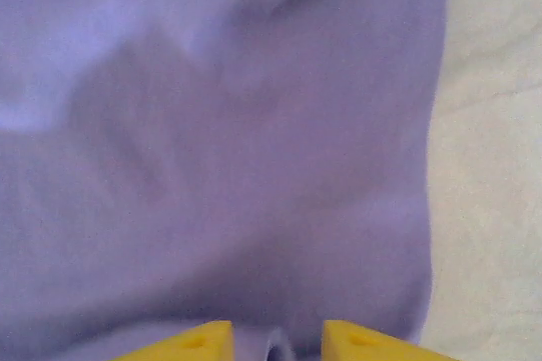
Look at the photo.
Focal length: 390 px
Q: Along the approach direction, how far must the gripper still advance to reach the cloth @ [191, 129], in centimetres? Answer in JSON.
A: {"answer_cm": 6.9}
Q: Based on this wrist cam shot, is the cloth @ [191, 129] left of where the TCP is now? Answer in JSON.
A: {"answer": true}
